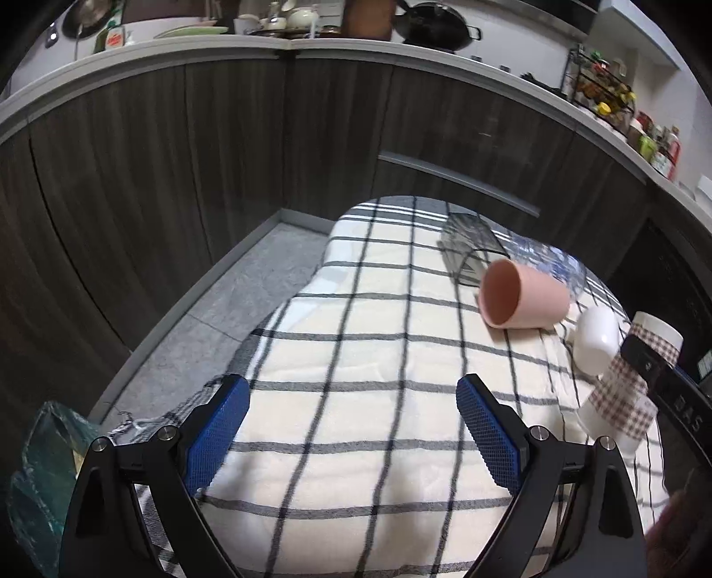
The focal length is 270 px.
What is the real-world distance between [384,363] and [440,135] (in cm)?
78.0

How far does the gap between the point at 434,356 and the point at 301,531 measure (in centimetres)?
18.3

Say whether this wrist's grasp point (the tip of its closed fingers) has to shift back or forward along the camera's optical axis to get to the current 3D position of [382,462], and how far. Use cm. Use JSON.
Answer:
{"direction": "forward", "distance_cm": 3.9}

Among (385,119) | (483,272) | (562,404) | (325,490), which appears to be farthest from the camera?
(385,119)

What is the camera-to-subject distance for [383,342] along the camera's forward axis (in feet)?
0.797

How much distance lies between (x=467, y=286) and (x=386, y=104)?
2.323 feet

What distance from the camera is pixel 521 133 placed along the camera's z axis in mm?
587

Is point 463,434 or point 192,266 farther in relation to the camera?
point 192,266

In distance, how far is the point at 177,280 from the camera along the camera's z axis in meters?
0.680

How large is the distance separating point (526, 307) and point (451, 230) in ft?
0.464

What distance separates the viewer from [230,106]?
1.870 ft

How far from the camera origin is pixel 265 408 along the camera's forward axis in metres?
0.187

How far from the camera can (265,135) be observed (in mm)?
783

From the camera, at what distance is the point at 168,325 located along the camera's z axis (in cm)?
69.9

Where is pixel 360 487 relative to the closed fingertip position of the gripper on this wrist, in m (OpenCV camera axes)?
(0.005, 0.091, 0.025)

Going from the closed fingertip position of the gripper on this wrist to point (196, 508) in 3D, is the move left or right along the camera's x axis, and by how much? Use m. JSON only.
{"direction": "left", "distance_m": 0.036}

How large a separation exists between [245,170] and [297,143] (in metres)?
0.236

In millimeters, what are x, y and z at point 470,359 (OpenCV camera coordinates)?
(112, 54, 241)

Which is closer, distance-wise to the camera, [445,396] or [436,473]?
[436,473]

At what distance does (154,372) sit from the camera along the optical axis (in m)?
0.636

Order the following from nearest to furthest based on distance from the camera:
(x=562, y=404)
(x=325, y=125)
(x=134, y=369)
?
(x=562, y=404) < (x=134, y=369) < (x=325, y=125)

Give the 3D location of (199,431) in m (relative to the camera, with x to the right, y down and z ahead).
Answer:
(-0.048, 0.040, 0.068)

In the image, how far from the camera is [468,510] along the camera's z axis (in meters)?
0.144

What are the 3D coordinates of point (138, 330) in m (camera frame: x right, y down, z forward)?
(-0.584, 0.075, 0.574)

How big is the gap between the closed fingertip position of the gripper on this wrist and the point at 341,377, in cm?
8.8

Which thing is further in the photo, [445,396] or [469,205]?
[469,205]

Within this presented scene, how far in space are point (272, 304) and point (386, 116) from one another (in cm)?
72.3
